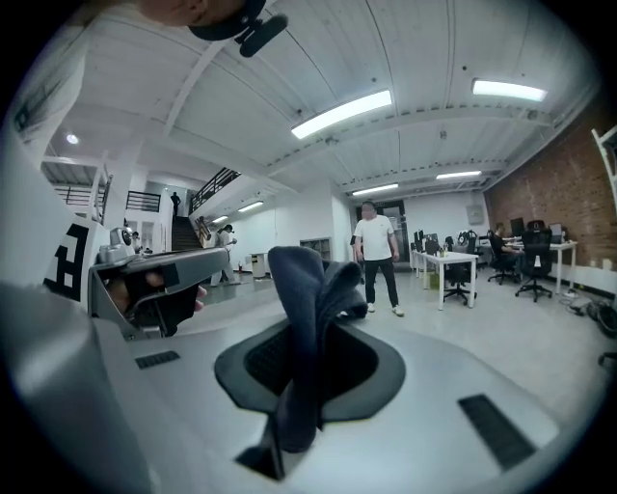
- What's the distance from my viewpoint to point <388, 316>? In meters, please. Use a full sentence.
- From the lens, point <388, 316> is about 1.8 m away.
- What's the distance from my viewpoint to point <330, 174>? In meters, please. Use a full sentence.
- From the lens, point <330, 174> is about 3.4 m away.
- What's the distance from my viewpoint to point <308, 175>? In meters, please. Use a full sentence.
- From the lens, point <308, 175> is about 3.4 m away.
